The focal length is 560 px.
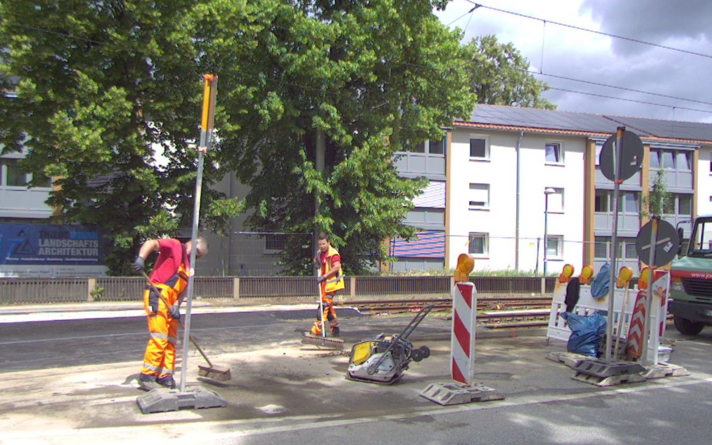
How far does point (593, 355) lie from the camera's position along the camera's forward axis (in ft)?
24.0

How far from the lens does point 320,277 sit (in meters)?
9.11

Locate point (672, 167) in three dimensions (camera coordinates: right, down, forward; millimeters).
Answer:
(18835, -3102, 35552)

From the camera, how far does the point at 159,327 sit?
18.2ft

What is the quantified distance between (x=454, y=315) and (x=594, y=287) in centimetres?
374

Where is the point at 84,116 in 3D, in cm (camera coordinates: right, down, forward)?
(-744, -279, 1483)

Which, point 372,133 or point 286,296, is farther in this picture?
point 372,133

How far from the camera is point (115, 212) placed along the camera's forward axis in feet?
57.7

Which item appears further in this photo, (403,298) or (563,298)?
(403,298)

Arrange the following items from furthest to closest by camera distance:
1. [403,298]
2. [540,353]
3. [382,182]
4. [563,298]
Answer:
[382,182]
[403,298]
[563,298]
[540,353]

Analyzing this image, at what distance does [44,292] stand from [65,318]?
334cm

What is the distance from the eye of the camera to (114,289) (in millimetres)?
13663

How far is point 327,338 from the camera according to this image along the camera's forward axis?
8.32 m

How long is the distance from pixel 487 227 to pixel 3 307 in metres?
25.5

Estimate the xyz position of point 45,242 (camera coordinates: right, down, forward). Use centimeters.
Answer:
(-984, 58, 1683)

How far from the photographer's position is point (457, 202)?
1237 inches

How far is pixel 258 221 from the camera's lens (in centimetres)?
2362

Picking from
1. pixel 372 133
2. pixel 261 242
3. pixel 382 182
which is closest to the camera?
pixel 372 133

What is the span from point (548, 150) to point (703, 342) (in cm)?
2839

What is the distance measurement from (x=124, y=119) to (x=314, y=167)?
255 inches

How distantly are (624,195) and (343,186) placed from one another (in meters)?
22.2

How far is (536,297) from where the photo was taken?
19793mm
